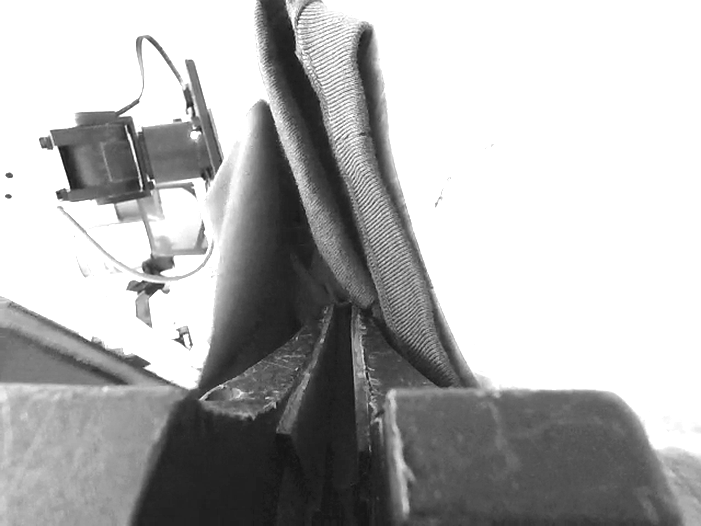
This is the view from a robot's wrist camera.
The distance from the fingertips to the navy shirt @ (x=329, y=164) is 5 cm.
